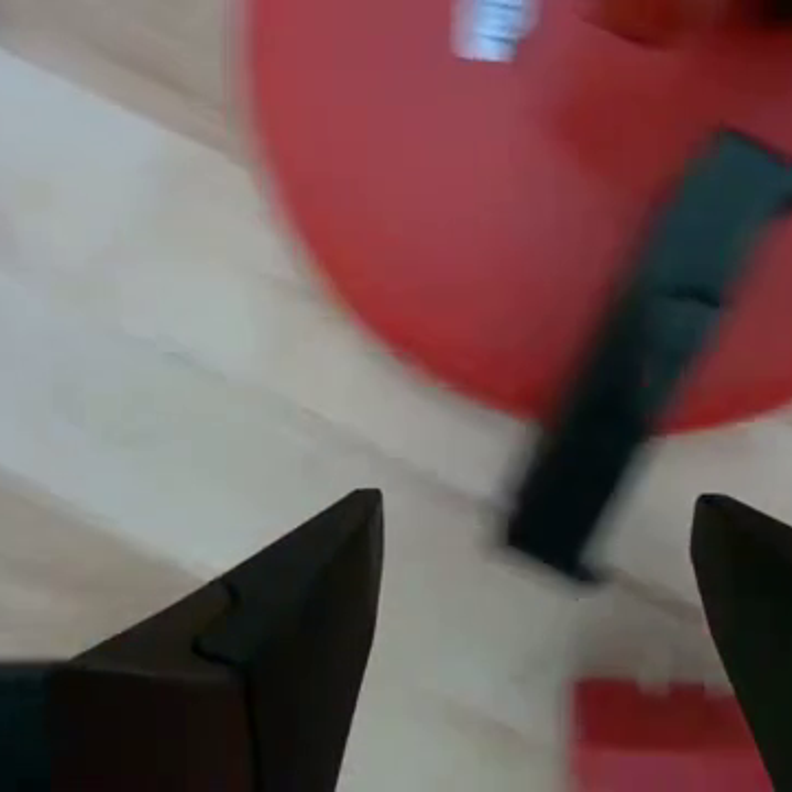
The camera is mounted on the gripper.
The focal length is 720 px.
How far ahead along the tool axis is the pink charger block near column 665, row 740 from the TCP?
The remaining forward travel before the fingers are even with the pink charger block near column 665, row 740 is 0.8 centimeters.
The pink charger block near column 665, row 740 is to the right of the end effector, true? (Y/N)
Y
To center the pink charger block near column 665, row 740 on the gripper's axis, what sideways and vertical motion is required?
In the end effector's frame, pointing the fingers straight at the pink charger block near column 665, row 740 calls for a shift of 2.5 centimeters right and 5.2 centimeters down.
